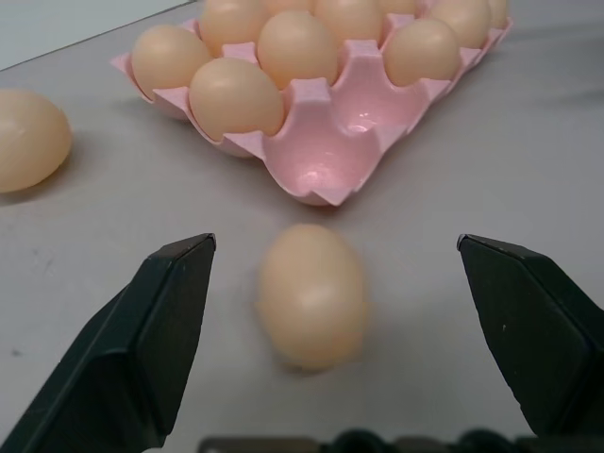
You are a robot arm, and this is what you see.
Which sits closer to the camera, the spot at (182, 25) or the spot at (593, 311), in this frame? Return JSON. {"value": "spot at (593, 311)"}
So which is further, the spot at (387, 202) or the spot at (577, 349)? Return JSON. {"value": "spot at (387, 202)"}
i need the depth for the spot at (250, 377)
Use centimeters. Return JSON. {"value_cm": 11.9}
Compute the depth of the spot at (33, 145) in camera coordinates. Use centimeters. Return JSON. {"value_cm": 14.9}
depth from camera for the spot at (437, 59)
Use centimeters. Return JSON. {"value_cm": 18.1}
